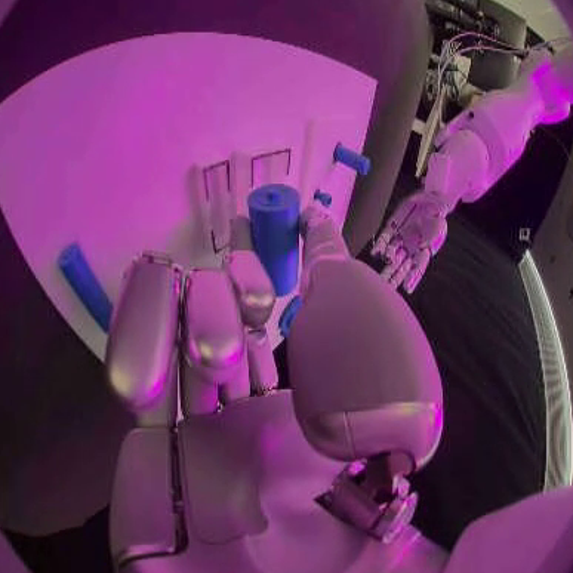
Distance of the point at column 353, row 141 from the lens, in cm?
~25 cm.

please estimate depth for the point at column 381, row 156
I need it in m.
~0.37 m.

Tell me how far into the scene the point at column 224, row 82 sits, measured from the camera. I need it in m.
~0.10 m.

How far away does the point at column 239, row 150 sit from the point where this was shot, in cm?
~13 cm.

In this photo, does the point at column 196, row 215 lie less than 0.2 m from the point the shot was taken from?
Yes.

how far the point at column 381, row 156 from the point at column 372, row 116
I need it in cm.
~13 cm.

